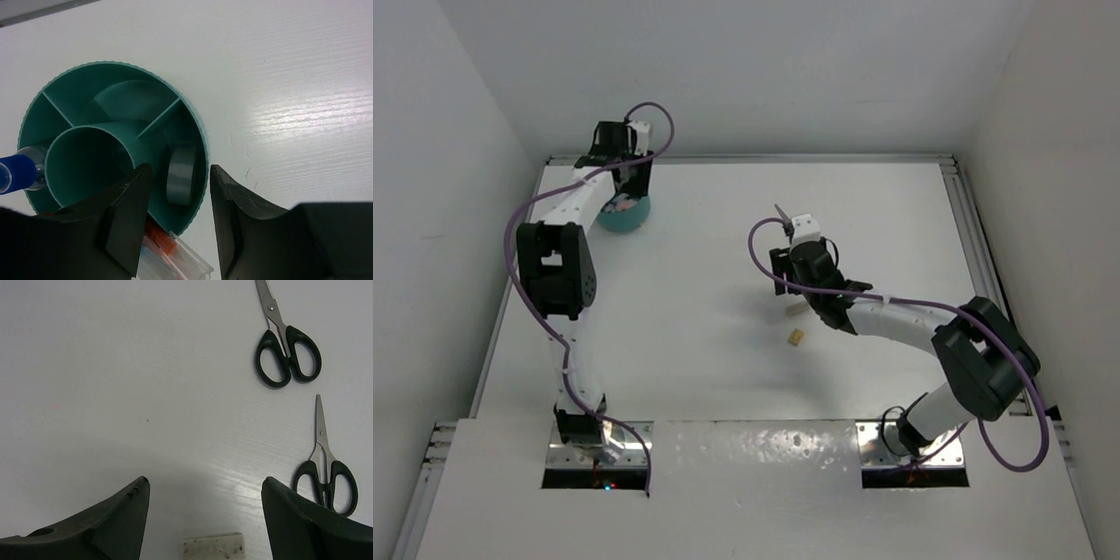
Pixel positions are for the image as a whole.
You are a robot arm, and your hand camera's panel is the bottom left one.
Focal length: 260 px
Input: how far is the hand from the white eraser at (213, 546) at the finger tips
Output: 0.095 m.
